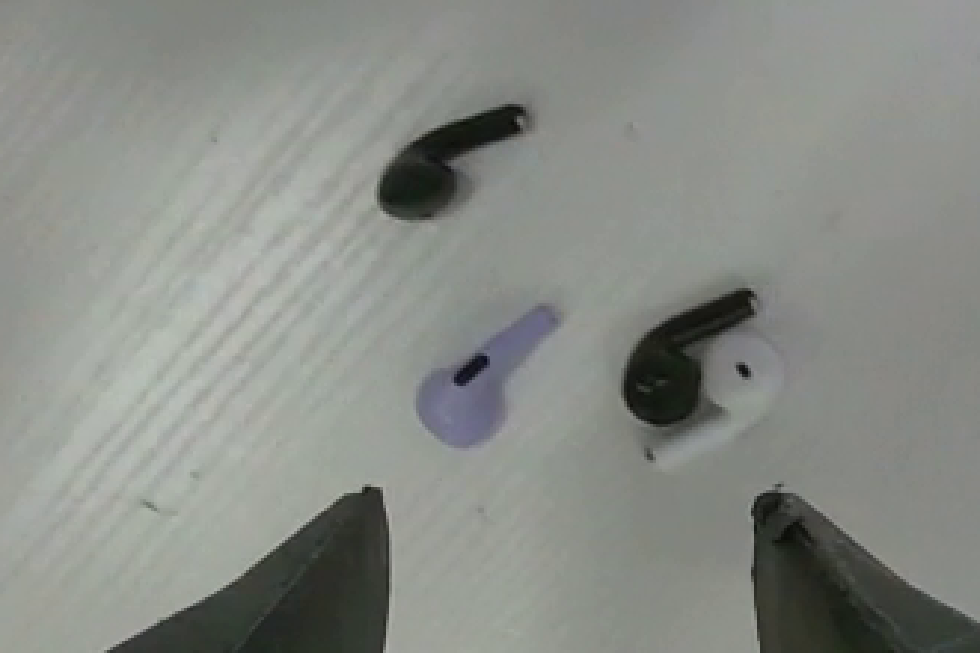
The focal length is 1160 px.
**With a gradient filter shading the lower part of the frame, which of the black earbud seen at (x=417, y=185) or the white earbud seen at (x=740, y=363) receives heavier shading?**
the white earbud

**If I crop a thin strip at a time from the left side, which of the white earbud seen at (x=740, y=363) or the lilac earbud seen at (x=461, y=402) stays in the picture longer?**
the white earbud

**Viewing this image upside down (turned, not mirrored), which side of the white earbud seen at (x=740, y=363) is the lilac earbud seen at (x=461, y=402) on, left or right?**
right

